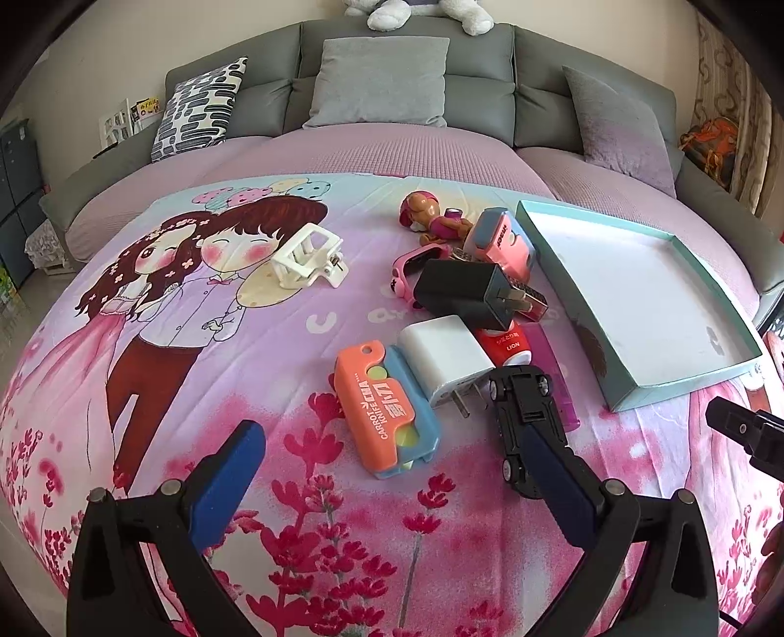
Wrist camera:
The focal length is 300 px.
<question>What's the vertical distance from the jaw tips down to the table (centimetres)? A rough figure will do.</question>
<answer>The drop is 2 centimeters.</answer>
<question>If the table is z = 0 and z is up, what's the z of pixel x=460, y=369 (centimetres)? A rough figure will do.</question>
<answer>Its height is 2 centimeters.</answer>
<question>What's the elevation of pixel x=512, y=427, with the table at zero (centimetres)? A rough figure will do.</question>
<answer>It's 2 centimeters up.</answer>
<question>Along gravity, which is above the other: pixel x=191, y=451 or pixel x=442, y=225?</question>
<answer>It's pixel x=442, y=225.</answer>
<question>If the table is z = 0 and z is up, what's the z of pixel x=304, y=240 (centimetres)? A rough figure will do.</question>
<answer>Its height is 3 centimeters.</answer>
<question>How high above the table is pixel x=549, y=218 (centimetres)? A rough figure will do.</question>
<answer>It's 2 centimeters up.</answer>
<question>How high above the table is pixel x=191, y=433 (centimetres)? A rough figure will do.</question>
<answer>Its height is 0 centimeters.</answer>
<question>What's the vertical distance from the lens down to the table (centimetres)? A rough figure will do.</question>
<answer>It's 14 centimeters up.</answer>
